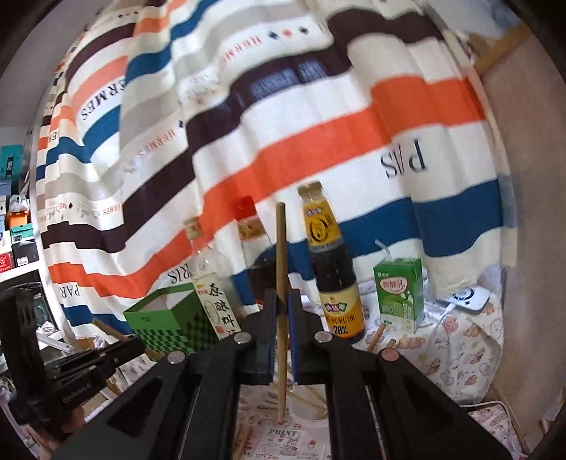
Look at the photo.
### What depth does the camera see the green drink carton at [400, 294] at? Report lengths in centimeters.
26.5 centimeters.

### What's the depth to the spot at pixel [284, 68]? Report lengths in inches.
9.5 inches.

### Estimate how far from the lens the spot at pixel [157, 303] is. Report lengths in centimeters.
44.5 centimeters.

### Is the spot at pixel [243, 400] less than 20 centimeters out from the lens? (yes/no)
No.

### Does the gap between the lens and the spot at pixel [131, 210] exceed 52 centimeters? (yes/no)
No.

